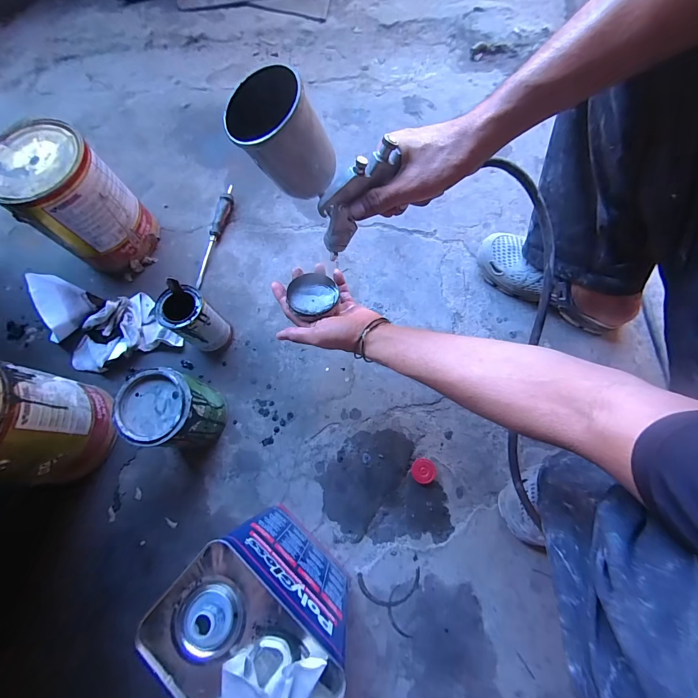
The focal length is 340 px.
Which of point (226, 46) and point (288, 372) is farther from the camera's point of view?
point (226, 46)

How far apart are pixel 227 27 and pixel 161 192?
1.847 ft

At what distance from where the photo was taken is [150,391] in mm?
472

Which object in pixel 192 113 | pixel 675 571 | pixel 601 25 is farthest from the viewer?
pixel 192 113

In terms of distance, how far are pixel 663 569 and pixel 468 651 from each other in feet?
1.394

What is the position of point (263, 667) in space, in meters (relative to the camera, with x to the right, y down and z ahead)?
(-0.073, 0.272, 0.287)

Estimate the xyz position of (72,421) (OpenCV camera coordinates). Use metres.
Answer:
(-0.404, 0.106, 0.492)

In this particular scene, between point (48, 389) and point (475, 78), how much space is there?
1.069 m

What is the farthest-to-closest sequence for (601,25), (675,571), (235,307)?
(235,307) → (601,25) → (675,571)

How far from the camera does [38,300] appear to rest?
583mm

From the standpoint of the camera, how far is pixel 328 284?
0.500 m

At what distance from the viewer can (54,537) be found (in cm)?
54.5

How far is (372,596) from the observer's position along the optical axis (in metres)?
0.504

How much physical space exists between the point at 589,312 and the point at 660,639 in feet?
1.668

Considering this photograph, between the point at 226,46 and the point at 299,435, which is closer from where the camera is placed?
the point at 299,435

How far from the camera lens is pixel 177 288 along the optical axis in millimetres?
509

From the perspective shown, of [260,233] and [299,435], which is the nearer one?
[299,435]

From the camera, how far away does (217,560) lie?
0.305m

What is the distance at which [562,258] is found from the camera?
0.529 meters

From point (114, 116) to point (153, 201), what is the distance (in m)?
0.344

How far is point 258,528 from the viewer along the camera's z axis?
38.2cm

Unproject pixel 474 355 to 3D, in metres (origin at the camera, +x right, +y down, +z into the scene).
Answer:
(0.129, 0.006, 0.345)

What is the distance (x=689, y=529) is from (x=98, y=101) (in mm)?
1317
